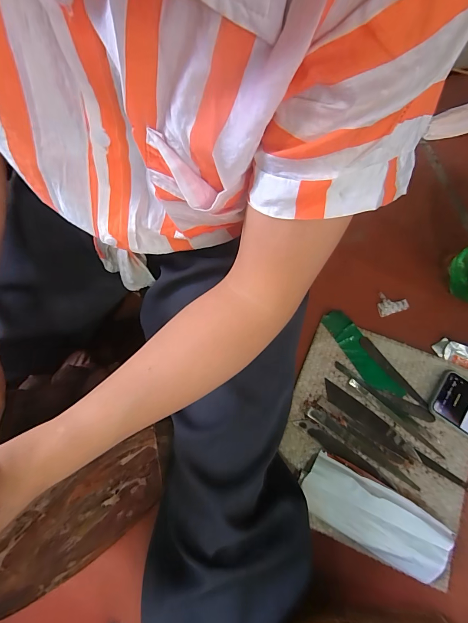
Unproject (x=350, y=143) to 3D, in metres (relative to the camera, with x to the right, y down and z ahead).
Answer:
(0.062, -0.089, 0.166)

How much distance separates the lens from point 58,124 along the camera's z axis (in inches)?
9.55

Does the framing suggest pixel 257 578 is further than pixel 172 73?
Yes

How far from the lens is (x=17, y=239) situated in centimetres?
36.4

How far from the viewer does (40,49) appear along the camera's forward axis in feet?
0.679

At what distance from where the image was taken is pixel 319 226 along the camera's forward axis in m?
0.205

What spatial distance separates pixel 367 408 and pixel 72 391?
40.1 centimetres

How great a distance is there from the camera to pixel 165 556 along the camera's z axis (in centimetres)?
38.6

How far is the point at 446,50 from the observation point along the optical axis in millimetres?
127

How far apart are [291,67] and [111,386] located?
21.9cm

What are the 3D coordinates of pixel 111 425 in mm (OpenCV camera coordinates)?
(-80, 76, 220)

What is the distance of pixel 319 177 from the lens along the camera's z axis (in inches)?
6.99

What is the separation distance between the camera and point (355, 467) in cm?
44.6

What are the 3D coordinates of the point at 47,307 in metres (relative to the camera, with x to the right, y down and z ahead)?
(-0.215, -0.005, 0.394)

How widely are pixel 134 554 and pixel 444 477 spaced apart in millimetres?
445

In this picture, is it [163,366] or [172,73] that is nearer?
[172,73]

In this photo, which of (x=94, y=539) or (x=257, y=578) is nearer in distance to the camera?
(x=257, y=578)

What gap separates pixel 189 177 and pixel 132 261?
0.174 meters

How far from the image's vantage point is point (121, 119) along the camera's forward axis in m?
0.240

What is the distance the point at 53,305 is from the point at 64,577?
30.8cm

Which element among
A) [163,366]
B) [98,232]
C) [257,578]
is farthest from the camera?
[257,578]

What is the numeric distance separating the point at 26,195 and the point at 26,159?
0.397 ft

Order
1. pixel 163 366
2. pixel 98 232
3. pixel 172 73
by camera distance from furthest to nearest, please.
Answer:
pixel 98 232 > pixel 163 366 > pixel 172 73
